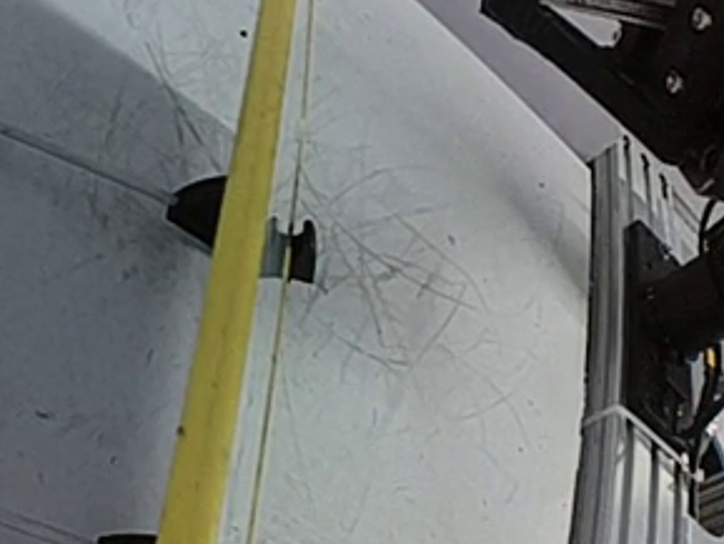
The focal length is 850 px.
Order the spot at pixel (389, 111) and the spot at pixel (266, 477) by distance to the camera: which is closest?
The spot at pixel (266, 477)
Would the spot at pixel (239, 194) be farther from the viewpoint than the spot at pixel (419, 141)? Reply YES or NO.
NO
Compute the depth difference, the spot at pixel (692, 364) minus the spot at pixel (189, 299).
~10.5 inches
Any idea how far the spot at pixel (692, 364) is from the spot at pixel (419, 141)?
~10.8 inches
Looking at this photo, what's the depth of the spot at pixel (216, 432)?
~3.4 inches
